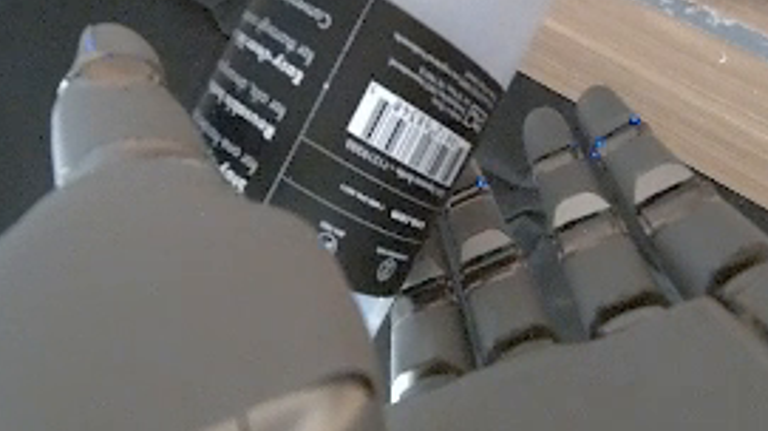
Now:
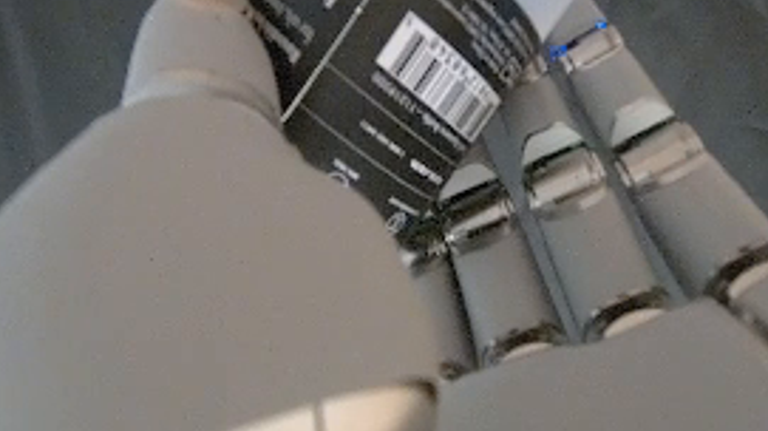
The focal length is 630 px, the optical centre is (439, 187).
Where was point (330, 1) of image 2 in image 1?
moved
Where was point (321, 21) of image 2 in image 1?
moved
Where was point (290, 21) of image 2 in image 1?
moved
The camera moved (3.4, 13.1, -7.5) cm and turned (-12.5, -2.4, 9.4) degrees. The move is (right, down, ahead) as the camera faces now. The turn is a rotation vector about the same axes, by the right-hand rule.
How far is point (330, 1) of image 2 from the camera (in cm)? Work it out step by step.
Match in image 1: it moved, so can't triangulate
Estimated depth ≈ 10.0 cm
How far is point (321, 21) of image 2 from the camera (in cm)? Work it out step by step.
Match in image 1: it moved, so can't triangulate
Estimated depth ≈ 10.1 cm
